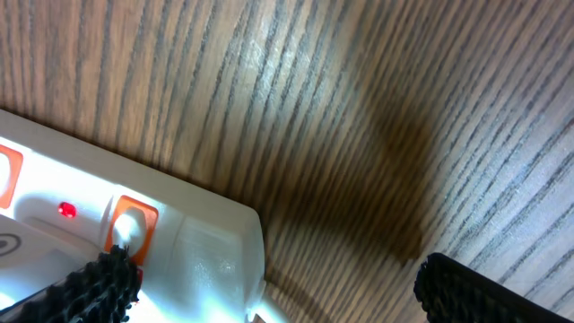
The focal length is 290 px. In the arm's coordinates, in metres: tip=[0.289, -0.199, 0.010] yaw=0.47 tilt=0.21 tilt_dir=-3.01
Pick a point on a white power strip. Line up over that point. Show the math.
White power strip: pixel (86, 196)
Where the gripper would land: (294, 233)
Offset right in the picture ≈ -0.070 m
Offset up in the picture ≈ 0.020 m
Picture right, in the arm's axes = (cos(yaw), sin(yaw)) = (cos(0.47), sin(0.47)) = (0.892, 0.453)
Picture up, in the arm's axes = (-sin(yaw), cos(yaw)) = (-0.453, 0.892)
Move = offset right · picture right + offset up · picture up = -0.070 · (0.892, 0.453) + 0.020 · (-0.453, 0.892) = (-0.072, -0.014) m
Target = tip + move = (0.289, -0.199) + (-0.072, -0.014) = (0.217, -0.213) m
Length of the move = √((-0.072)² + (-0.014)²) = 0.073 m
Lined up already (within 0.02 m)? 0.073 ≥ 0.02, so no
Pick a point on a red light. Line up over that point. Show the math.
Red light: pixel (66, 209)
Where the gripper would land: (294, 233)
Offset right in the picture ≈ -0.076 m
Offset up in the picture ≈ 0.015 m
Picture right, in the arm's axes = (cos(yaw), sin(yaw)) = (cos(0.47), sin(0.47)) = (0.892, 0.453)
Picture up, in the arm's axes = (-sin(yaw), cos(yaw)) = (-0.453, 0.892)
Move = offset right · picture right + offset up · picture up = -0.076 · (0.892, 0.453) + 0.015 · (-0.453, 0.892) = (-0.075, -0.021) m
Target = tip + move = (0.289, -0.199) + (-0.075, -0.021) = (0.214, -0.220) m
Length of the move = √((-0.075)² + (-0.021)²) = 0.078 m
Lined up already (within 0.02 m)? 0.078 ≥ 0.02, so no
